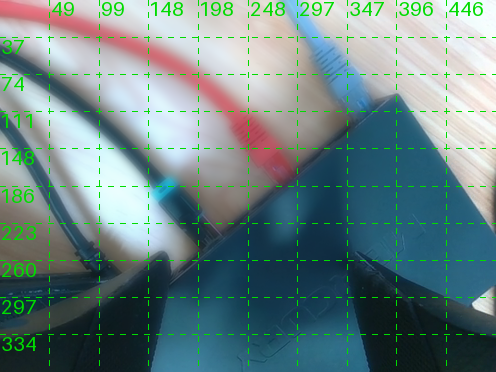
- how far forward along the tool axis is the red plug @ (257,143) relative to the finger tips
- The forward offset of the red plug @ (257,143) from the gripper's fingertips along the approach axis is 3.4 centimetres.
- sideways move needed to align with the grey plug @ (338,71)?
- Taken left-right from the claw, the grey plug @ (338,71) is located 3.2 centimetres to the right.
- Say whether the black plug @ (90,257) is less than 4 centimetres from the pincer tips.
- no
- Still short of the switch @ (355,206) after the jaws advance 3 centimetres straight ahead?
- no
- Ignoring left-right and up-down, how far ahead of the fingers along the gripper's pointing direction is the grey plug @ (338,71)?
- The grey plug @ (338,71) lies ahead of the gripper tips, along the gripper axis, by 5.4 centimetres.
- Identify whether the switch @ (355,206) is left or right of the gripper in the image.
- With the gripper as reference, the switch @ (355,206) sits to the right.
